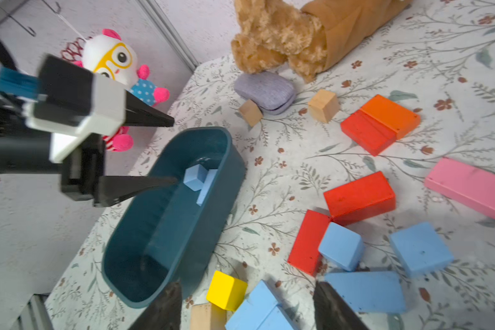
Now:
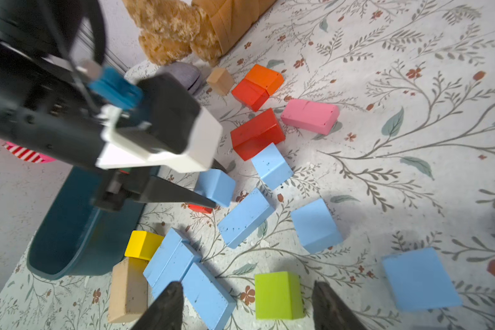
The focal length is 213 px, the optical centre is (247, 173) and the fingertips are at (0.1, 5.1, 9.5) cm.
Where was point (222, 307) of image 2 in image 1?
out of view
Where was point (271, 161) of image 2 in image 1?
[429, 251]
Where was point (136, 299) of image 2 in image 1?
out of view
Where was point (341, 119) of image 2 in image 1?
out of view
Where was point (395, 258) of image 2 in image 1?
out of view
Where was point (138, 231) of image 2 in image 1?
[222, 274]
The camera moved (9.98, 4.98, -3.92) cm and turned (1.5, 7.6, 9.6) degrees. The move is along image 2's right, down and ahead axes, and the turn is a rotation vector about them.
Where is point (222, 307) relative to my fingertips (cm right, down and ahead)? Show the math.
Match in image 1: out of view, so can't triangulate
Estimated depth ≈ 19.4 cm
Right of the camera ≈ -2.3 cm
Down from the camera ≈ 11.4 cm
Offset = (right, down, depth) - fingertips = (-2.3, 11.4, 19.4) - (0.1, 5.1, 9.5) = (-2.4, 6.3, 9.9) cm
Would the fingertips close on that exact spot? no
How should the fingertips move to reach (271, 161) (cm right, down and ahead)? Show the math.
Match in image 1: (429, 251)
Lens distortion: small
With the camera's turn undone = (429, 251) rotated by (-1.5, -7.6, -9.6) degrees = (396, 223)
Parallax in x = 396 - 271 = 125 px
Pixels from centre = 396 - 247 = 149 px
Depth = (focal length · move right - pixels from centre · move ahead) / parallax = (213 · 9.98 - 149 · (-3.92)) / 125 = (2125.74 - (-584.08)) / 125 = 2709.82 / 125 = 21.7 cm
Right of the camera = (x - centre x) · depth / focal length = (271 - 247) · 21.7 / 213 = 2.4 cm
Down from the camera = (y - centre y) · depth / focal length = (161 - 173) · 21.7 / 213 = -1.2 cm
Offset = (right, down, depth) - fingertips = (2.4, -1.2, 21.7) - (0.1, 5.1, 9.5) = (2.3, -6.3, 12.2) cm
Would the fingertips close on that exact spot? no
